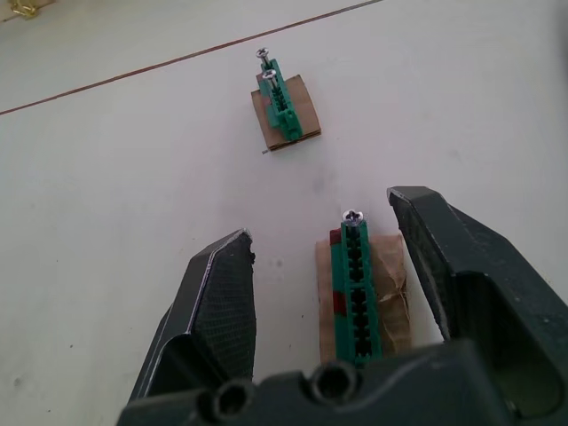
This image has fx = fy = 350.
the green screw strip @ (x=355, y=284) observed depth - 10 centimetres
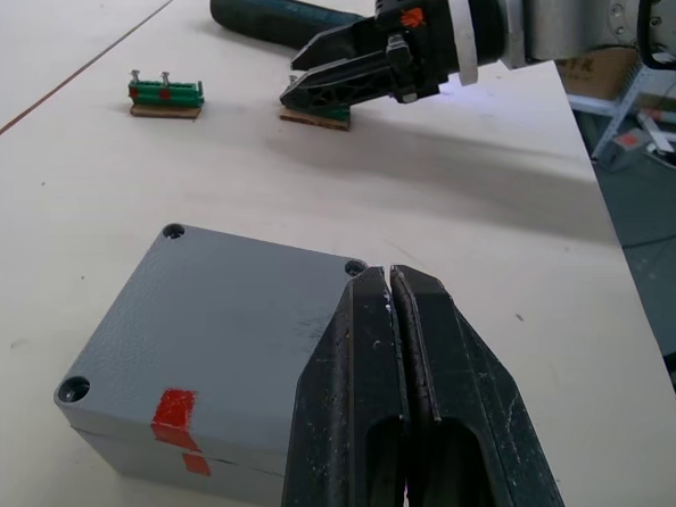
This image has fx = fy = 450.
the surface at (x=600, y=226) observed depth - 28 centimetres
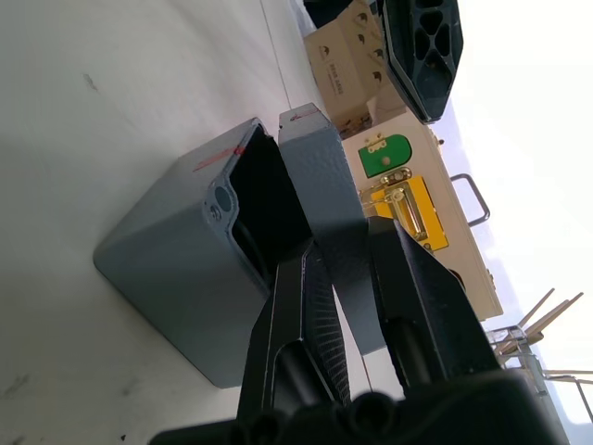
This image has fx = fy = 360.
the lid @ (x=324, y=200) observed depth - 9 centimetres
